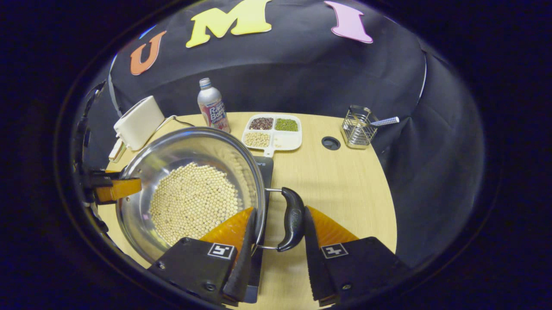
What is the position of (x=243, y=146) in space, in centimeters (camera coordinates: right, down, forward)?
(-4.4, -2.0, 17.7)

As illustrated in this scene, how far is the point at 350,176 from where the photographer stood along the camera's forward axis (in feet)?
0.925

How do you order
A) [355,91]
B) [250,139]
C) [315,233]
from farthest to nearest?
[355,91], [250,139], [315,233]

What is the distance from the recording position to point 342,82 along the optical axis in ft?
1.384

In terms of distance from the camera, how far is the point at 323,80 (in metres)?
0.429

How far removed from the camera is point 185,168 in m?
0.226

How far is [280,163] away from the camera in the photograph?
30.9cm

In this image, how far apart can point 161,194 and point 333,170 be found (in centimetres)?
36.6

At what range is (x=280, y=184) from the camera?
275 millimetres

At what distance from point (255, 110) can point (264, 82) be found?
5.95 inches

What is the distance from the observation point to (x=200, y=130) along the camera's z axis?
202 mm

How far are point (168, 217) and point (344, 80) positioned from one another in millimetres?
689

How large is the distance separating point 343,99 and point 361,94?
9.2 cm

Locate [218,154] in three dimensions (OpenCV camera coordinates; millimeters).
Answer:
(-96, -9, 216)

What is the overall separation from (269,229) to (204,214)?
11.2 centimetres

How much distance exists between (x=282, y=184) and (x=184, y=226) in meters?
0.205

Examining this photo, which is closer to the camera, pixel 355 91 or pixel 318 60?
pixel 318 60

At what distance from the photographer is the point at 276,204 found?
243 millimetres

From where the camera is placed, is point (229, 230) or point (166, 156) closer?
point (229, 230)

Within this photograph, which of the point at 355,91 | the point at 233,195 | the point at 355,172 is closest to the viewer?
the point at 233,195

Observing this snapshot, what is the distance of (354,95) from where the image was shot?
0.456 meters

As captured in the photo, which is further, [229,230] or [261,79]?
[261,79]

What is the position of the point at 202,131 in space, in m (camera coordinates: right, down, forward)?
(-0.123, -0.051, 0.202)
